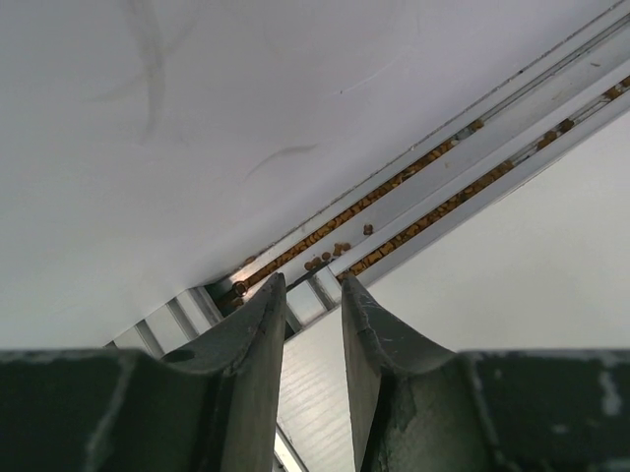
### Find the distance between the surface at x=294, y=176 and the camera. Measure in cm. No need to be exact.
19 centimetres

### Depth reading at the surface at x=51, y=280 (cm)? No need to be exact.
14 centimetres

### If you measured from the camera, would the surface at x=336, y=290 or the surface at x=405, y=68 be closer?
the surface at x=405, y=68

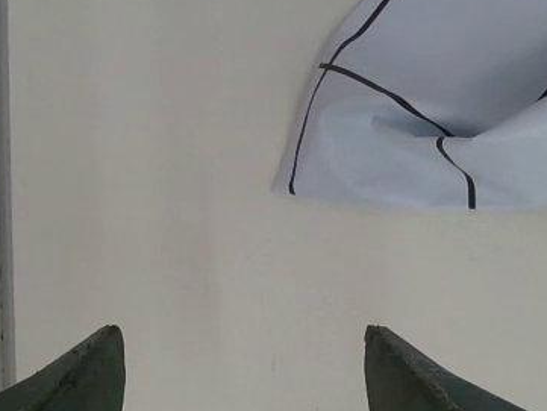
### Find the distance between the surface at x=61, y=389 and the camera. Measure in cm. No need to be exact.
10 centimetres

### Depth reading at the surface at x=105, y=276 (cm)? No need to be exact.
34 centimetres

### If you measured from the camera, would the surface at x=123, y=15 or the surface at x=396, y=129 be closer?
the surface at x=396, y=129

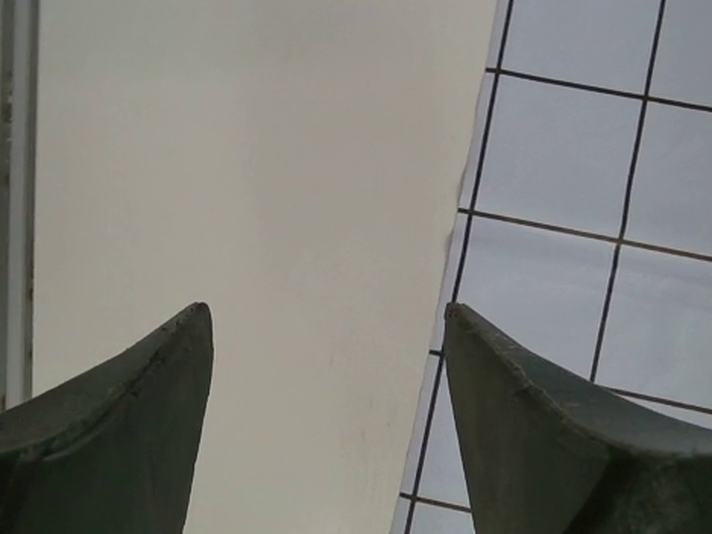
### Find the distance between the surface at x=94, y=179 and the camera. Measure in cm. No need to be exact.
35 centimetres

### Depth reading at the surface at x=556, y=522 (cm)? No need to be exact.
8 centimetres

